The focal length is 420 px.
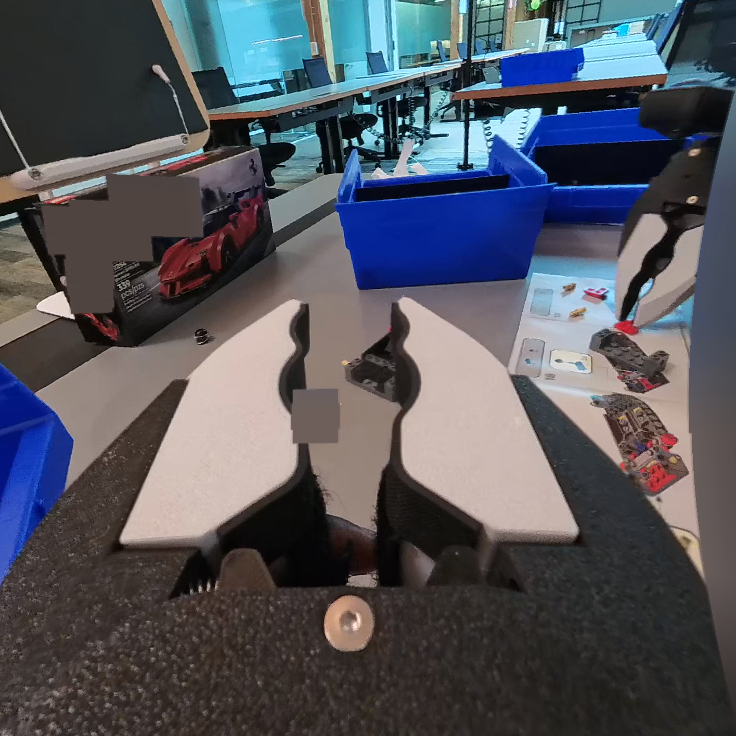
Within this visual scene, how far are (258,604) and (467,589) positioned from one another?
2.6 cm

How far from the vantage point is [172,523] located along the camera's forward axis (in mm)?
67

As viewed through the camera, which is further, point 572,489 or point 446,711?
point 572,489

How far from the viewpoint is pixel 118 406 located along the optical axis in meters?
0.34

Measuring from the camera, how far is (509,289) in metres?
0.44

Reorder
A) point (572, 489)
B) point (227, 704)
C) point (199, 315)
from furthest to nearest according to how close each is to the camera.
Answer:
point (199, 315) → point (572, 489) → point (227, 704)

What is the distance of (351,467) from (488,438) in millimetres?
200

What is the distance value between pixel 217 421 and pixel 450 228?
1.254 feet

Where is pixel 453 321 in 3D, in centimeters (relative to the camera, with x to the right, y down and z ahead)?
(8.0, -4.5, 39.8)

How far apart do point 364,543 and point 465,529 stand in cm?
18.0

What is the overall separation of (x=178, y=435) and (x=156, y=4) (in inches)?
26.38

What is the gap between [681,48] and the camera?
206.4 centimetres

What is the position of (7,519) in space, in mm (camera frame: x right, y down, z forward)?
(-164, 68, 190)

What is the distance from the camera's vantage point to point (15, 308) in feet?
7.19

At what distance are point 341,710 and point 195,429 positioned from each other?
53 millimetres

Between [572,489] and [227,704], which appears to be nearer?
[227,704]

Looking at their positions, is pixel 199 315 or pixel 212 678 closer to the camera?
pixel 212 678

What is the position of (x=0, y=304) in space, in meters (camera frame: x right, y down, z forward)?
(-2.067, -0.364, 2.249)

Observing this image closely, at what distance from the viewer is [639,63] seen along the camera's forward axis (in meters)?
1.73

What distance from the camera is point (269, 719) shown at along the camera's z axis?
0.05m

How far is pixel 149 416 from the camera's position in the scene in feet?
0.28

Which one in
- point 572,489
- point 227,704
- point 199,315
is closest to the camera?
point 227,704

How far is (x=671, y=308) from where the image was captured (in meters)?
0.34
